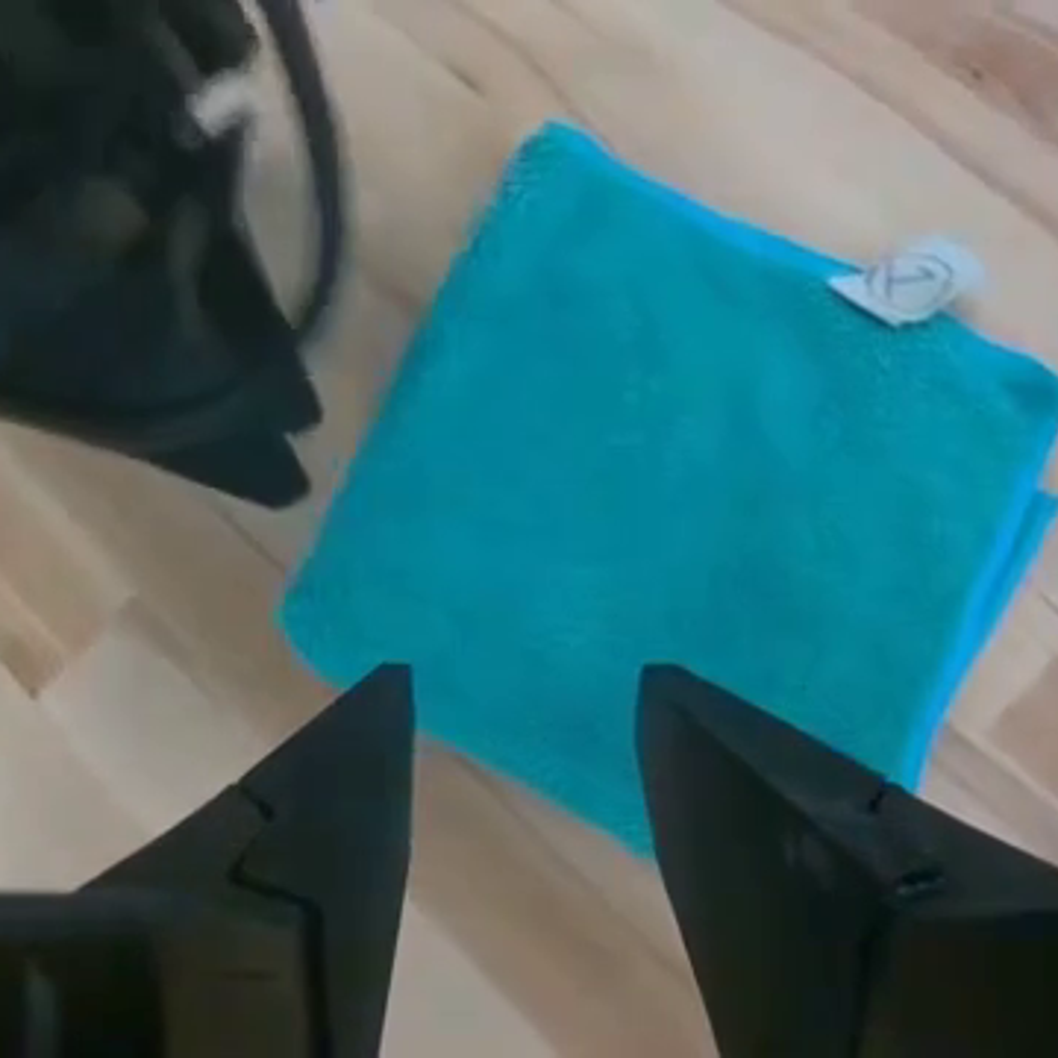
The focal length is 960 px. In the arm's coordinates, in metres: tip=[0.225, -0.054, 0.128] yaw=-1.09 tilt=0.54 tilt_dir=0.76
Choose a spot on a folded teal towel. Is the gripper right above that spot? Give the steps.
Folded teal towel: pixel (671, 530)
Where the gripper would land: (568, 692)
Offset right in the image ≈ 0.027 m
Offset up in the image ≈ 0.041 m
Image right, in the arm's axes = (cos(yaw), sin(yaw)) = (cos(-1.09), sin(-1.09)) = (0.462, -0.887)
Image up, in the arm's axes = (-sin(yaw), cos(yaw)) = (0.887, 0.462)
Move = offset right * image right + offset up * image up = 0.027 * (0.462, -0.887) + 0.041 * (0.887, 0.462) = (0.049, -0.005) m
Goal = tip + move = (0.225, -0.054) + (0.049, -0.005) = (0.274, -0.059) m
Distance to move = sqrt(0.049^2 + (-0.005)^2) = 0.049 m
Lined up (within 0.02 m)? 0.049 >= 0.02, so no
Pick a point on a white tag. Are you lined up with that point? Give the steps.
White tag: pixel (903, 280)
Where the gripper would land: (568, 692)
Offset right in the image ≈ 0.089 m
Offset up in the image ≈ 0.106 m
Image right, in the arm's axes = (cos(yaw), sin(yaw)) = (cos(-1.09), sin(-1.09)) = (0.462, -0.887)
Image up, in the arm's axes = (-sin(yaw), cos(yaw)) = (0.887, 0.462)
Move = offset right * image right + offset up * image up = 0.089 * (0.462, -0.887) + 0.106 * (0.887, 0.462) = (0.135, -0.030) m
Goal = tip + move = (0.225, -0.054) + (0.135, -0.030) = (0.360, -0.084) m
Distance to move = sqrt(0.135^2 + (-0.030)^2) = 0.138 m
Lined up (within 0.02 m)? 0.138 >= 0.02, so no
